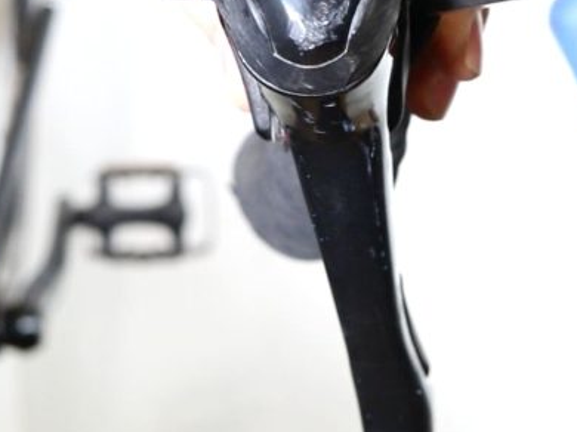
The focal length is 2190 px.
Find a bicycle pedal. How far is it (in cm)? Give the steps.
Location: (139, 213)
Edges: (71, 212), (190, 215)
Size in the image = sqrt((190 - 71)^2 + (215 - 212)^2) = 119 px
Physical size ≈ 8.3 cm
Distance from the camera = focal length * physical size / size in the image = 2190 * 8.3 / 119 = 152.7 cm
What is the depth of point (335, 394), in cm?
173.3
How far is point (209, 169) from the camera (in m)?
1.813
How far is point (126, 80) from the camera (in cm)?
185.4
